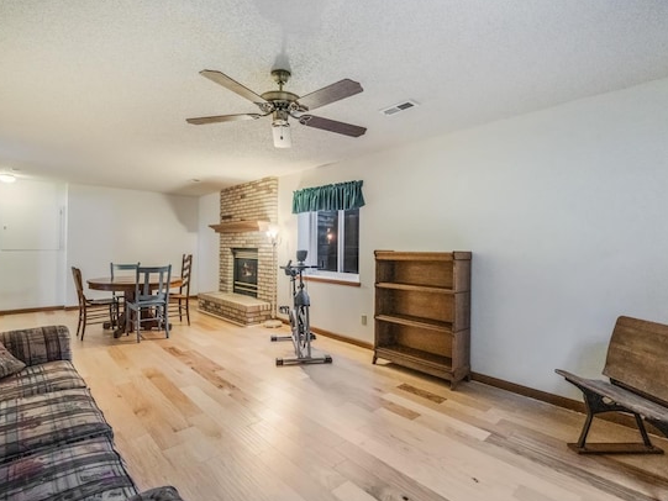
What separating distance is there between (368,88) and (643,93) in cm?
186

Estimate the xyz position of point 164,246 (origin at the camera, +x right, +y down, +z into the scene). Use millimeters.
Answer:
(-3595, -87, 7543)

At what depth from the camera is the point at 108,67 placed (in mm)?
2228

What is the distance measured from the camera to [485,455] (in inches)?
85.5

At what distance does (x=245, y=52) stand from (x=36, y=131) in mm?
2698

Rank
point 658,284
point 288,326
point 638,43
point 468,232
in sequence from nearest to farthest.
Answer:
1. point 638,43
2. point 658,284
3. point 468,232
4. point 288,326

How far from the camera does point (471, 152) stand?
11.3 ft

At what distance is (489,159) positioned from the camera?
332cm

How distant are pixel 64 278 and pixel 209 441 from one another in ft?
19.4

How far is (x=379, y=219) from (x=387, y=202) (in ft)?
0.69

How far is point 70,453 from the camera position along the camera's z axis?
1.38m

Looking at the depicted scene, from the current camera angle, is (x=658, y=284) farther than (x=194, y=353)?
No

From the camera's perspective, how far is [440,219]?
3694mm

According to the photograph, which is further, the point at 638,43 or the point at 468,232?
the point at 468,232

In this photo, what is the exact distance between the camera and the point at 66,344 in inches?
100.0

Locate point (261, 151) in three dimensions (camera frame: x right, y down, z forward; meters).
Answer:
(-0.85, -1.15, 4.18)

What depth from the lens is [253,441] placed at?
2274mm

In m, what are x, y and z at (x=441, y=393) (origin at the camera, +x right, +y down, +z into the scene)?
(0.90, 1.21, 3.10)

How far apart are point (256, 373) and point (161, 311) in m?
2.42

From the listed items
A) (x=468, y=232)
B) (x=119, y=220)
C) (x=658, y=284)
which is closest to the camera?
(x=658, y=284)

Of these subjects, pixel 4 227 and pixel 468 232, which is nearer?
pixel 468 232

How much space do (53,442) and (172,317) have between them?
487 cm

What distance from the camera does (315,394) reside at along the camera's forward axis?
3016 mm
